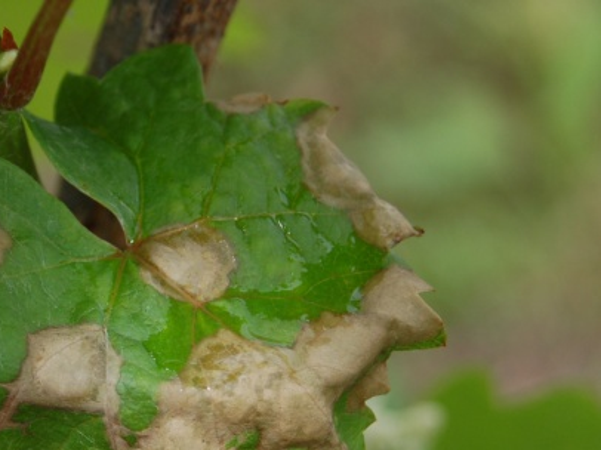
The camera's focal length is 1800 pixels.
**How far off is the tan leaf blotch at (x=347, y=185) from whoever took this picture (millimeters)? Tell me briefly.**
Roughly 242 millimetres from the viewpoint.

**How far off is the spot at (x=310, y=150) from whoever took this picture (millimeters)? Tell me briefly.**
Roughly 246 millimetres from the viewpoint.

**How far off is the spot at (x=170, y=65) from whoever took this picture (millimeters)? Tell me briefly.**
Roughly 252 millimetres from the viewpoint.

